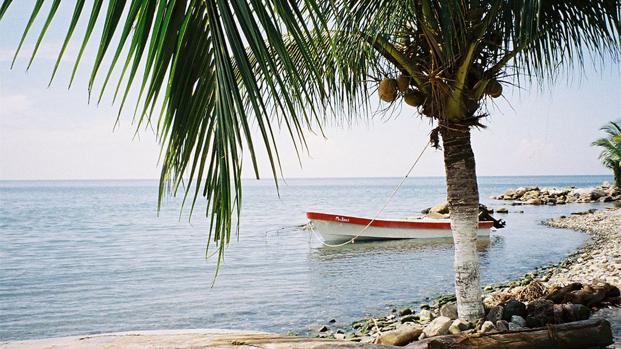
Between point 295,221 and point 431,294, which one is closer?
point 431,294

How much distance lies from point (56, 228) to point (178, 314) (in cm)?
2221

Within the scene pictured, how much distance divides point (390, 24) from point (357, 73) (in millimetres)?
590

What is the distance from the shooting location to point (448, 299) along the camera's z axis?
28.1 ft

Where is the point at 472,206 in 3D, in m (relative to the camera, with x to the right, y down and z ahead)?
(1.54, 0.31, 4.72)

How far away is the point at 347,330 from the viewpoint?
23.1 ft

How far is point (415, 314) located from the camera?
24.8ft

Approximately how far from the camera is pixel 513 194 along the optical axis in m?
44.0

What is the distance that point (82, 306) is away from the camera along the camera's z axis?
9477 mm

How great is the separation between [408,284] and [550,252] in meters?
6.21

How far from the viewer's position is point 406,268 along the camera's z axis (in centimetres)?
1212

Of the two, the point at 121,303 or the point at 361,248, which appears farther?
the point at 361,248

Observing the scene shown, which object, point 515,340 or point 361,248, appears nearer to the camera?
point 515,340

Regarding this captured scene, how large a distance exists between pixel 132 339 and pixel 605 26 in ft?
14.4

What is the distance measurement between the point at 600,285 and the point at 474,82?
2738 mm

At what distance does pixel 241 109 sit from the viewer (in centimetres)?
131

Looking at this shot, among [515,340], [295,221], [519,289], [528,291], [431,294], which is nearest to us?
[515,340]

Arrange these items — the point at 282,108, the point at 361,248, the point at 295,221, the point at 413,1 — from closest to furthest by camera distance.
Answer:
the point at 282,108 < the point at 413,1 < the point at 361,248 < the point at 295,221

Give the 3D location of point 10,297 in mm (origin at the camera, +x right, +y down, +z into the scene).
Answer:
(-6351, 2603, 10555)

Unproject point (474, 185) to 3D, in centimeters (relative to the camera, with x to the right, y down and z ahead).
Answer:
(157, 11, 477)

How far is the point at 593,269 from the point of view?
31.0 feet

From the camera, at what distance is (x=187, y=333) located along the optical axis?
10.5 feet

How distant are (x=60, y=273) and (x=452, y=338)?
1274 centimetres
